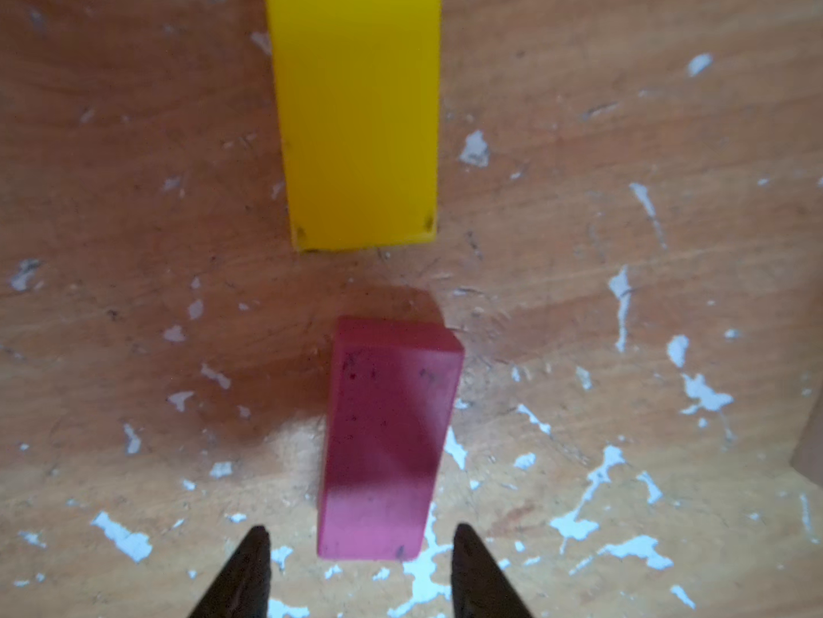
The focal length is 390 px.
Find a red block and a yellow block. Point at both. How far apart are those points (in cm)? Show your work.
Red block: pixel (397, 363), depth ≈ 8.1 cm
Yellow block: pixel (355, 46), depth ≈ 6.3 cm
Gap in the image plane ≈ 5.1 cm
Depth gap = 8.1 - 6.3 = 1.8 cm
Straight-line distance = sqrt(gap in the image plane^2 + depth gap^2) = sqrt(5.1^2 + 1.8^2) = 5.4 cm
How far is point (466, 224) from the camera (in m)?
0.087
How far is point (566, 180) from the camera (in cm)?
8.6
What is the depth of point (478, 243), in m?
0.089
